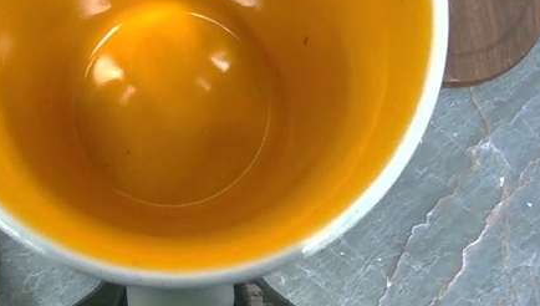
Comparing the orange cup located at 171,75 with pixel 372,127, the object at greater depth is the orange cup located at 171,75.
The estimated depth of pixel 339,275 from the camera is 8 in.
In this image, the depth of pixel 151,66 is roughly 6 in.
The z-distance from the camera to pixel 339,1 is 4 in.
